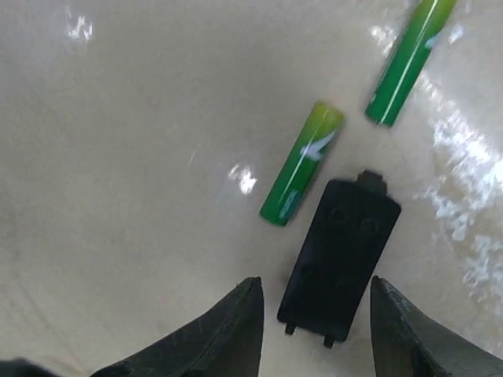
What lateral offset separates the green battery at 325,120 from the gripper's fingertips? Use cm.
right by 0.3 centimeters

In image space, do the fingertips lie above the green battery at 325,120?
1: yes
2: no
2

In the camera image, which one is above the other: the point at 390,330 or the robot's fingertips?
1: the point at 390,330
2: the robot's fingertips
2

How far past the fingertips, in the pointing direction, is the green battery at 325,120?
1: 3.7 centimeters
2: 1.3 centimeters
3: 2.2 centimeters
1

